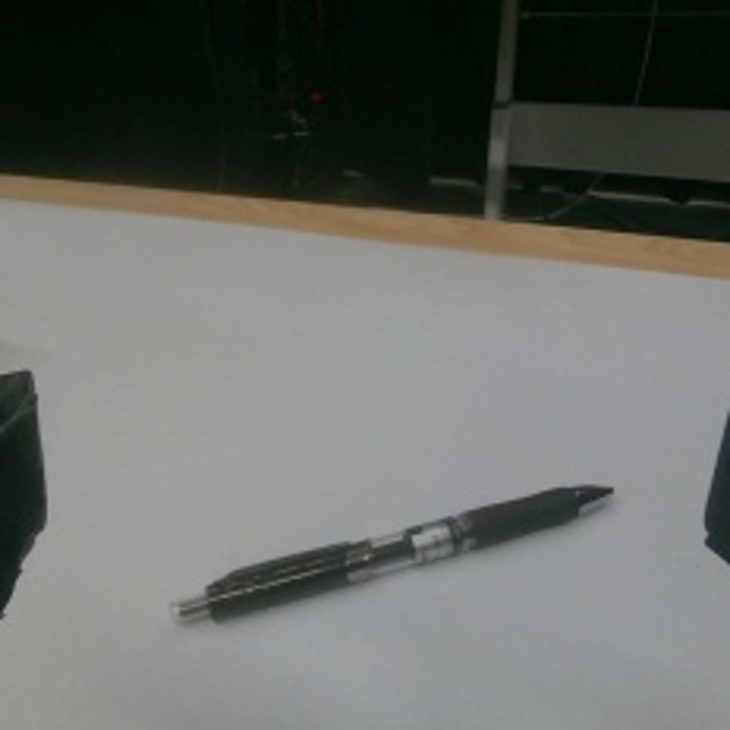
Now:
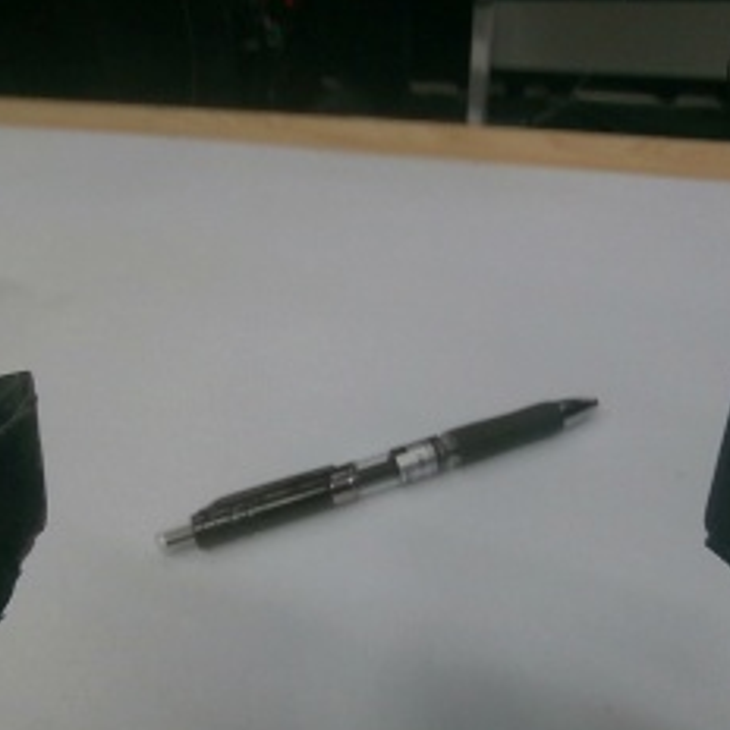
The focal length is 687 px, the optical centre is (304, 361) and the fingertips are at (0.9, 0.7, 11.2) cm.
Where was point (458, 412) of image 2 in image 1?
[473, 495]
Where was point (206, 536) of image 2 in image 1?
[220, 608]
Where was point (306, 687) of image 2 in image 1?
out of view
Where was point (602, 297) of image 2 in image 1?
[615, 387]
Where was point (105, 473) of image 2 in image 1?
[122, 540]
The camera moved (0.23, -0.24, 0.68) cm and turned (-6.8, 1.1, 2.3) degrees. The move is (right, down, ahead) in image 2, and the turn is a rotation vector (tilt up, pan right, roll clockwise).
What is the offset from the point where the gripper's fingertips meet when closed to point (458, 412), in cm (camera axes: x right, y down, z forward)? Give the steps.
Same point in image 1: (473, 495)
Lens distortion: small
Without the rotation = (473, 495) rotated by (6.8, -1.1, -2.3) degrees = (460, 405)
Disparity in y = 405 − 412 = -7 px, too small to triangulate
Depth ≈ 24.1 cm
Right of the camera = (x − centre x) × depth ÷ focal length = (458 − 304) × 24.1 ÷ 687 = 5.4 cm
Down from the camera = (y − centre y) × depth ÷ focal length = (412 − 361) × 24.1 ÷ 687 = 1.8 cm
From the fingertips = (right, down, depth) − fingertips = (5.4, 1.8, 24.1) − (0.9, 0.7, 11.2) = (4.5, 1.1, 12.9) cm
Between the fingers? no
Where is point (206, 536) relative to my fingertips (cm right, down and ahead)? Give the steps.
Same point in image 1: (220, 608)
Lens distortion: small
Without the rotation = (220, 608) rotated by (6.8, -1.1, -2.3) degrees = (218, 523)
Disparity in y = 523 − 536 = -13 px
Pixels from centre = 523 − 361 = 162 px
Depth = (focal length × move down − pixels from centre × move ahead) ÷ disparity = (687 × (-0.24) − 162 × 0.68) ÷ (-13) = (-164.88 − 110.16) ÷ (-13) = -275.04 ÷ (-13) = 21.2 cm
Right of the camera = (x − centre x) × depth ÷ focal length = (206 − 304) × 21.2 ÷ 687 = -3.0 cm
Down from the camera = (y − centre y) × depth ÷ focal length = (536 − 361) × 21.2 ÷ 687 = 5.4 cm
From the fingertips = (right, down, depth) − fingertips = (-3.0, 5.4, 21.2) − (0.9, 0.7, 11.2) = (-3.9, 4.7, 10.0) cm
Between the fingers? no
